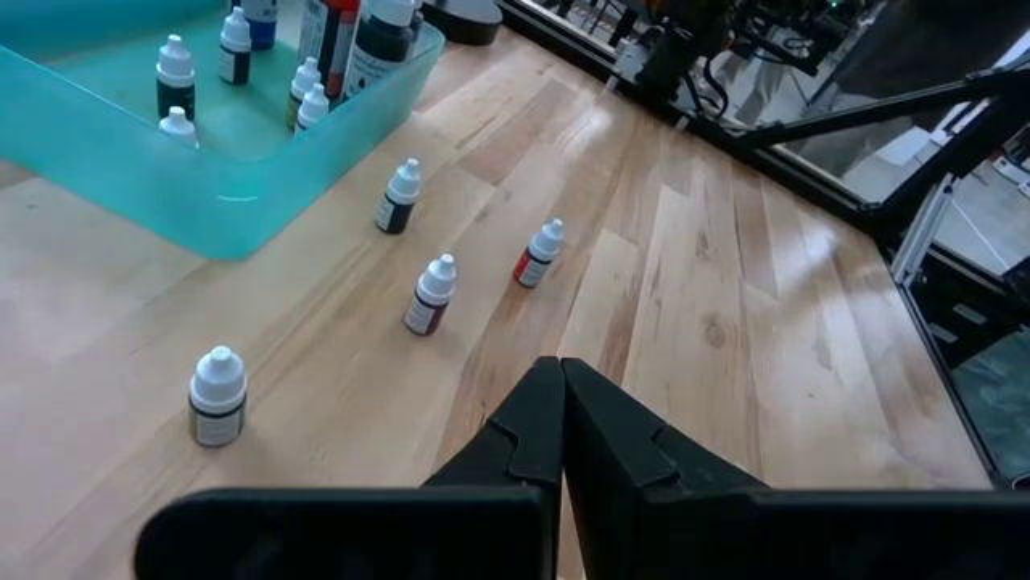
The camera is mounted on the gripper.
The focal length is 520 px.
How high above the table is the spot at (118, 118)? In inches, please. 2.4 inches
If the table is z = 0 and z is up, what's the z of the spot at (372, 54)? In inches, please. 2.4 inches
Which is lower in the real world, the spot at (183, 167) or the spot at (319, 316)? The spot at (319, 316)
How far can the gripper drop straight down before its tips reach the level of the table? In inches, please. 5.3 inches
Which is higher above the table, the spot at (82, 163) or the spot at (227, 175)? The spot at (227, 175)
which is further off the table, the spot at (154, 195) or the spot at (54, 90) The spot at (54, 90)
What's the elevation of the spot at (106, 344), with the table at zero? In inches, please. 0.0 inches
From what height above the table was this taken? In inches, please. 8.4 inches
